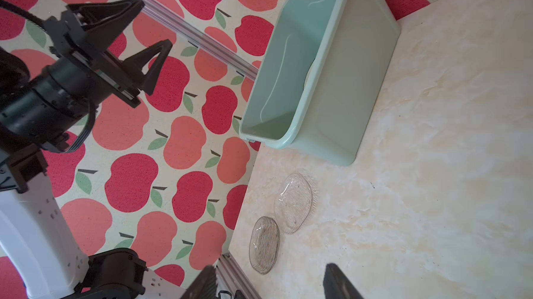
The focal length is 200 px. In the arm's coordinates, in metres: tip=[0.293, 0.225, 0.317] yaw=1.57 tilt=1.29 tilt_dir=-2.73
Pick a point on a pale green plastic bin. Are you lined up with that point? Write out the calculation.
Pale green plastic bin: at (336, 31)
Spot straight below the gripper: (468, 294)
Error right in the image ≈ 0.030 m, after correcting for the viewing angle (in raw pixels, the point is left of the landing spot)
Error up in the image ≈ 0.334 m
Image right, in the arm's axes = (cos(yaw), sin(yaw)) = (cos(1.57), sin(1.57)) = (0.001, 1.000)
Image up, in the arm's axes = (-sin(yaw), cos(yaw)) = (-1.000, 0.001)
Move = error right × image right + error up × image up = 0.030 × (0.001, 1.000) + 0.334 × (-1.000, 0.001) = (-0.334, 0.030) m
New position = tip + move = (0.293, 0.225) + (-0.334, 0.030) = (-0.041, 0.255) m
Distance to move = √((-0.334)² + 0.030²) = 0.335 m
Lined up (within 0.02 m)? 0.335 ≥ 0.02, so no
